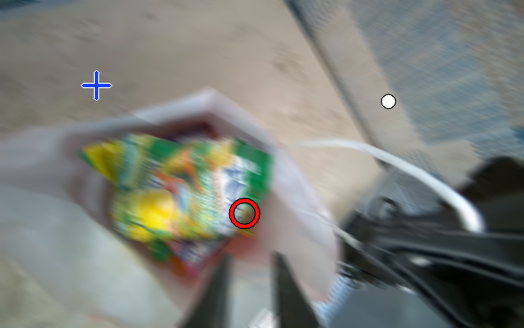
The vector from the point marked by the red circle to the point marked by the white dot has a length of 52.9 centimeters.
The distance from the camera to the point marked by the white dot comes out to 50.2 centimeters.
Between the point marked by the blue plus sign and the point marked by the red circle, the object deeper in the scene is the point marked by the blue plus sign.
